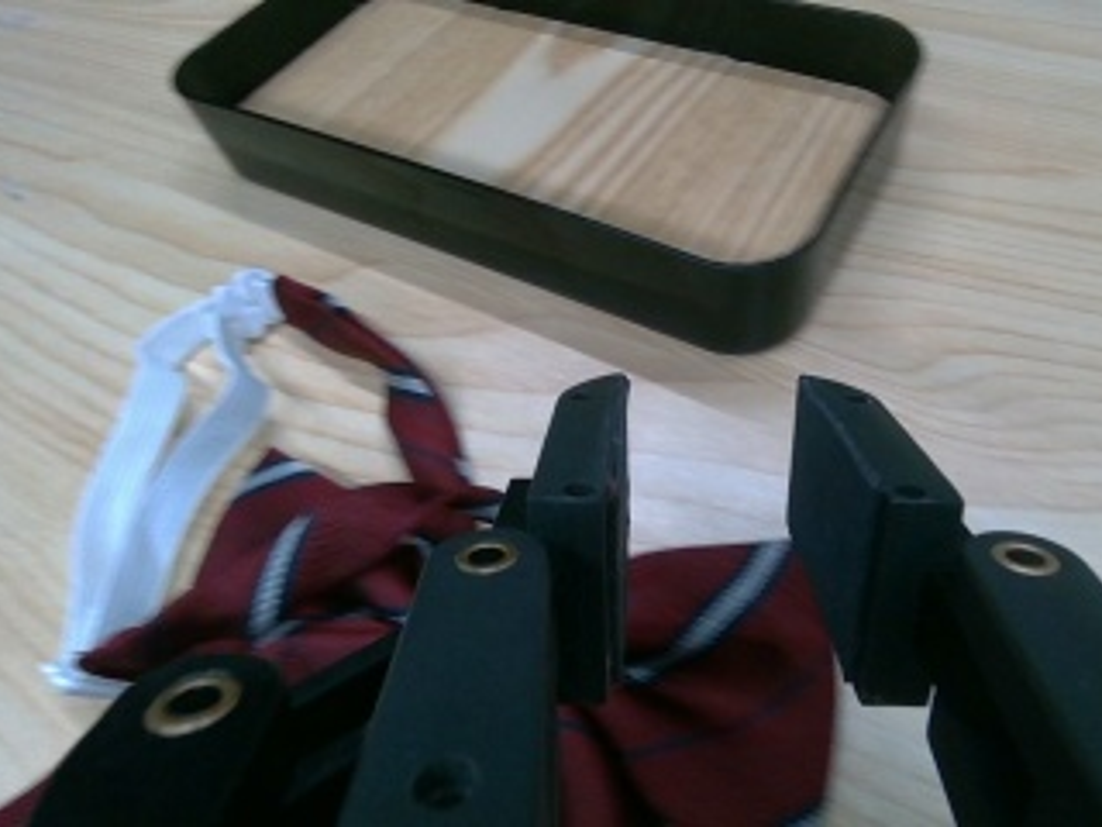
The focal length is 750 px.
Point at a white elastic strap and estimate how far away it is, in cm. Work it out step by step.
Location: (149, 480)
Edge pixels: (87, 695), (240, 274)
Apparent span = √((240 - 87)² + (695 - 274)²) = 448 px
Real span ≈ 10.2 cm
Depth = focal length × real span / apparent span = 750 × 10.2 / 448 = 17.1 cm
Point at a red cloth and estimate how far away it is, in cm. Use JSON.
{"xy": [697, 749], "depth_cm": 11.7}
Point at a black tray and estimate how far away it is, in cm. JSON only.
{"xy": [724, 304], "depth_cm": 16.1}
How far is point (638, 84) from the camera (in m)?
0.223
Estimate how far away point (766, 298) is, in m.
0.160
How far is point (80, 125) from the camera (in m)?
0.263
